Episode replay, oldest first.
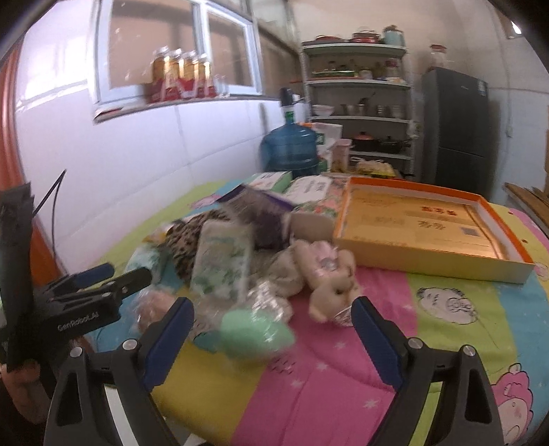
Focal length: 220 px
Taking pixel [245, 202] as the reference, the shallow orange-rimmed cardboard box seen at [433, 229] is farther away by 67 millimetres.
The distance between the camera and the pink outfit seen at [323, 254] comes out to 207 millimetres.
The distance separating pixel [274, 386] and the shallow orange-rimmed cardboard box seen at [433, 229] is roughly 300 millimetres.
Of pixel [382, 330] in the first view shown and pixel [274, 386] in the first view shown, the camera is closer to pixel [382, 330] in the first view shown.
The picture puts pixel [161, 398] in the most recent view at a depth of 112 millimetres.
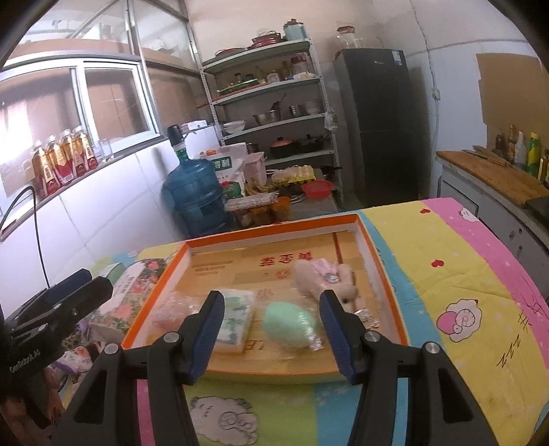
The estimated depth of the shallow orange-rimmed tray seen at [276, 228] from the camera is 342 millimetres.
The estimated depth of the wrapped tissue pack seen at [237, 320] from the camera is 201 millimetres.
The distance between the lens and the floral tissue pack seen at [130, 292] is 237 millimetres.
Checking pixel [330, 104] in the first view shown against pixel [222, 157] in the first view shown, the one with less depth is pixel [222, 157] in the first view shown.
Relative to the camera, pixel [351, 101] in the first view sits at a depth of 1879 millimetres.
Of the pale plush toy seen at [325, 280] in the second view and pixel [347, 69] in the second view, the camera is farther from pixel [347, 69] in the second view.
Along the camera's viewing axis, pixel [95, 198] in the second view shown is 563 millimetres out.
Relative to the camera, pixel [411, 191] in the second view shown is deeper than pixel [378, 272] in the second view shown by 1540 millimetres.
